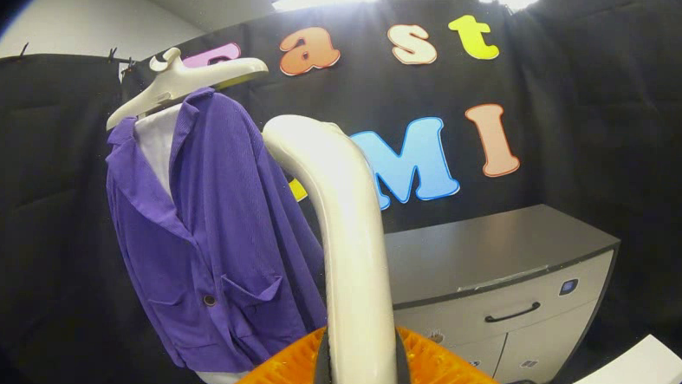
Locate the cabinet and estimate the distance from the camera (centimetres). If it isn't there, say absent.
[498, 291], 38.1 cm
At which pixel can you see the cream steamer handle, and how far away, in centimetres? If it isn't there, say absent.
[352, 248], 12.5 cm
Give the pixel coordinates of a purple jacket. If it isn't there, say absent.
[214, 248]
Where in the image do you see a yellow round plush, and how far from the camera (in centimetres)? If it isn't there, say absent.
absent
